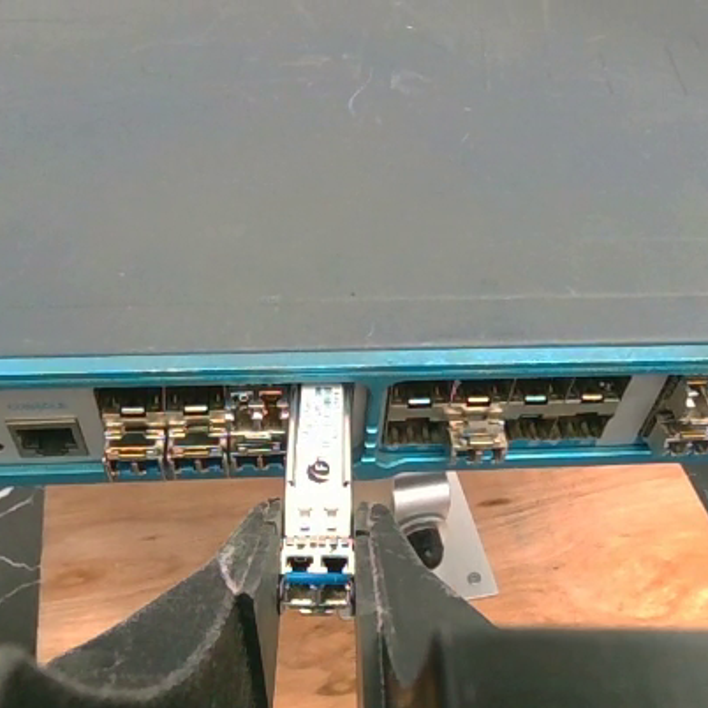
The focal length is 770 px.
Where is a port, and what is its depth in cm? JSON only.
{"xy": [48, 439], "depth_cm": 18.0}
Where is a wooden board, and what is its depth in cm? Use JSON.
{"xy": [608, 555], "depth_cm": 49.7}
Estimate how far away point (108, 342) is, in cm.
16.3
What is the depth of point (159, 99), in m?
0.23
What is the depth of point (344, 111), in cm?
23.0
